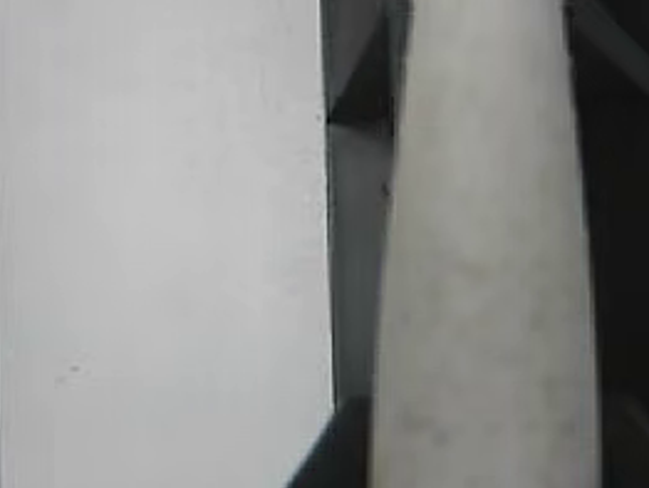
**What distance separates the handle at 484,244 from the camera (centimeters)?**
It's about 9.7 cm away.

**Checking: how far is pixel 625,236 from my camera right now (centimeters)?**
Roughly 26.8 cm.

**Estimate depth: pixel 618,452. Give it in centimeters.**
10.2 cm or so.

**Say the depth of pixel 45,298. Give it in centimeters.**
Maybe 29.5 cm.

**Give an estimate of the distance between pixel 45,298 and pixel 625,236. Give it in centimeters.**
I get 13.5 cm.

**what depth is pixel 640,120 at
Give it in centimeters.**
Maybe 26.6 cm.

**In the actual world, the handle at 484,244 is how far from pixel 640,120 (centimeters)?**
I'd say 18.1 cm.

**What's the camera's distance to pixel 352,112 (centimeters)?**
27.4 cm or so.

